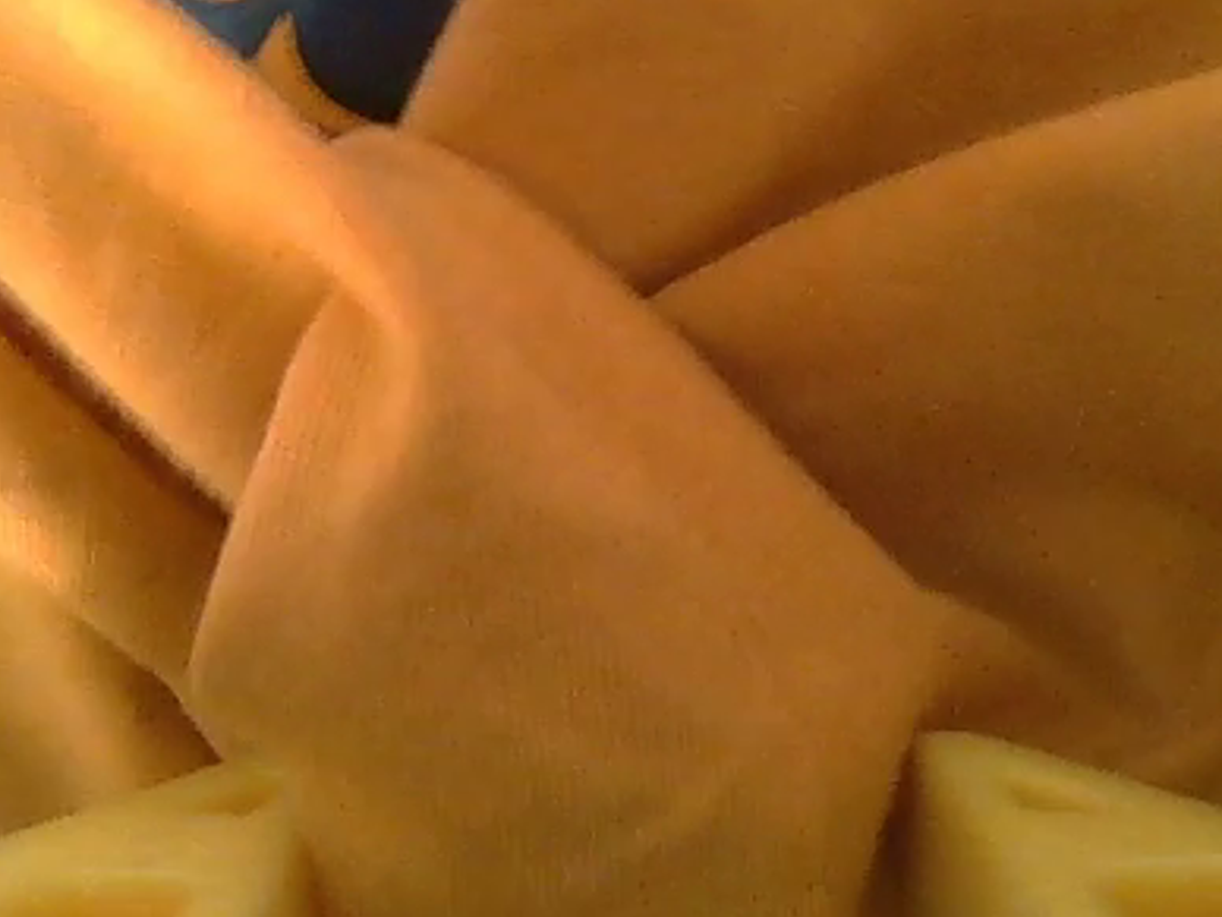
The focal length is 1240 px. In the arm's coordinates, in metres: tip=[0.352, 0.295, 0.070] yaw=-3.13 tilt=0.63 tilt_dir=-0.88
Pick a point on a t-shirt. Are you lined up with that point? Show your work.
T-shirt: at (574, 597)
Going straight down, the gripper lands at: (645, 793)
Error right in the picture ≈ 0.004 m
Error up in the picture ≈ 0.019 m
Picture right, in the arm's axes = (cos(yaw), sin(yaw)) = (cos(-3.13), sin(-3.13)) = (-1.000, -0.012)
Picture up, in the arm's axes = (-sin(yaw), cos(yaw)) = (0.012, -1.000)
Move = error right × picture right + error up × picture up = 0.004 × (-1.000, -0.012) + 0.019 × (0.012, -1.000) = (-0.004, -0.019) m
Target = tip + move = (0.352, 0.295) + (-0.004, -0.019) = (0.348, 0.276) m
Length of the move = √((-0.004)² + (-0.019)²) = 0.019 m
Lined up (within 0.02 m)? 0.019 < 0.02, so yes
